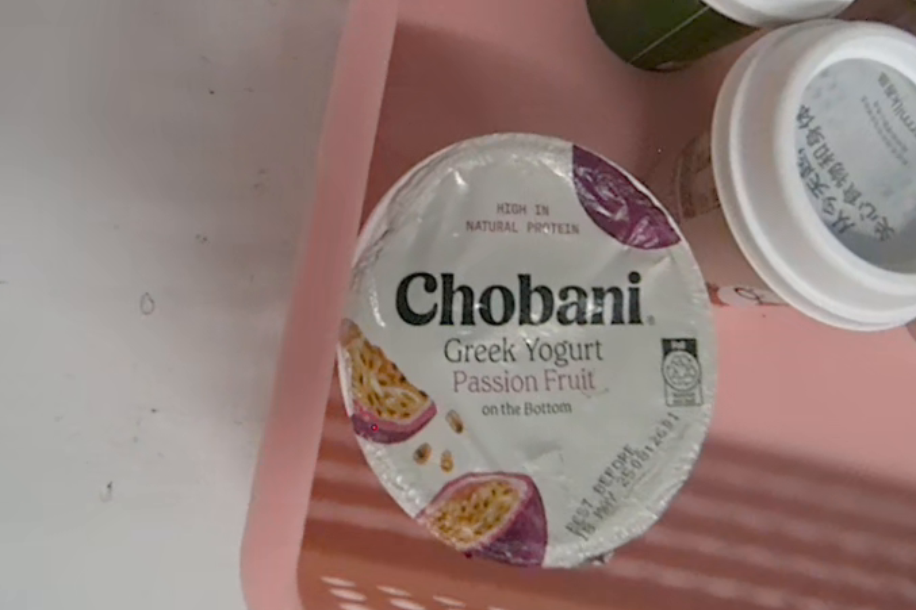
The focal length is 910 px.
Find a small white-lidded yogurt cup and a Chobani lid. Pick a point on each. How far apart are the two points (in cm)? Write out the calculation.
Small white-lidded yogurt cup: pixel (836, 184), depth ≈ 22.5 cm
Chobani lid: pixel (529, 325), depth ≈ 22.0 cm
Difference across the image ≈ 8.3 cm
Depth difference = 22.5 − 22.0 = 0.5 cm
Distance = √(difference across the image² + depth difference²) = √(8.3² + 0.5²) = 8.3 cm
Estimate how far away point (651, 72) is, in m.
0.30
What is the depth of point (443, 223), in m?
0.22
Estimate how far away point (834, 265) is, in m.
0.21
